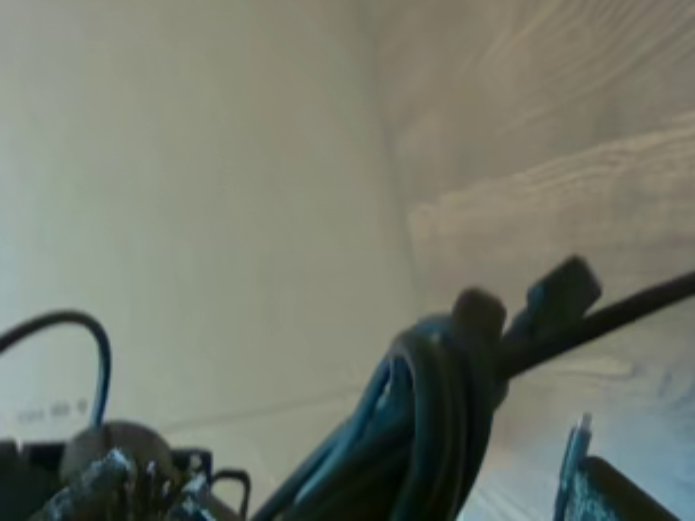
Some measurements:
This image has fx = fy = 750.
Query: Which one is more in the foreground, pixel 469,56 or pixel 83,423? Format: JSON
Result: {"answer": "pixel 469,56"}
